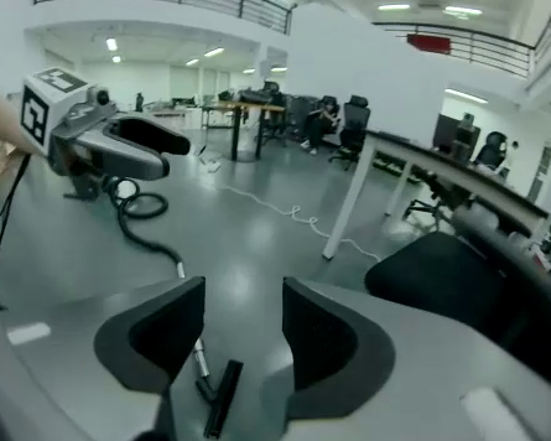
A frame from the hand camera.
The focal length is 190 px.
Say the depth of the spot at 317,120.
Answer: 3.13 metres.
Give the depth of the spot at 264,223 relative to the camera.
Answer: 1.26 metres.
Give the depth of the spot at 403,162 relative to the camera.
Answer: 2.87 metres.
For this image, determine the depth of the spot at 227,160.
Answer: 2.16 metres.
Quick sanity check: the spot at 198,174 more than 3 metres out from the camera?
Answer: No.
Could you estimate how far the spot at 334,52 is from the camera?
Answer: 2.97 metres.
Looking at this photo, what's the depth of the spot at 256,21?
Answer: 3.02 metres.
